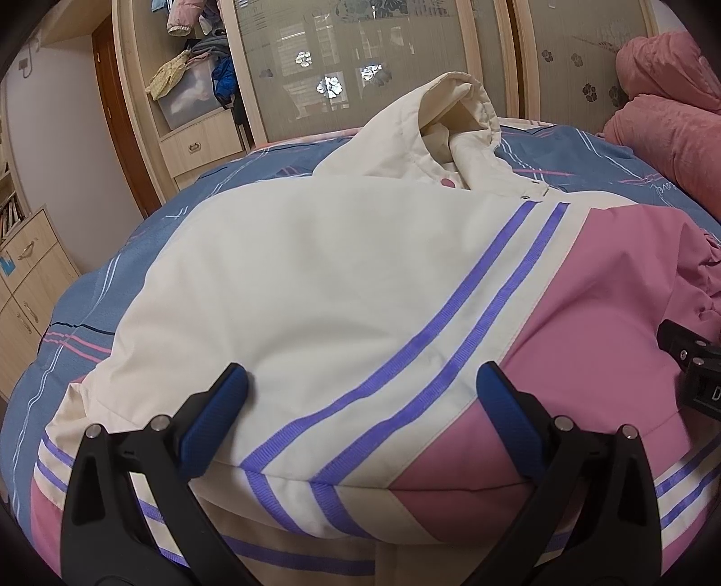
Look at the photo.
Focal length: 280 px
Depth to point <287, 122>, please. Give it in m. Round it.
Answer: roughly 0.85 metres
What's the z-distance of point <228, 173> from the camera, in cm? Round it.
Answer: roughly 60 centimetres
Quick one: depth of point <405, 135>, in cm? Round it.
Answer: roughly 25 centimetres
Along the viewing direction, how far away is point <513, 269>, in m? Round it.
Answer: roughly 0.13 metres
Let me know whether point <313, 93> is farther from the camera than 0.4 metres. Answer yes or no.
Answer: yes
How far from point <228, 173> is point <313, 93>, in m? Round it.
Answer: roughly 0.45 metres
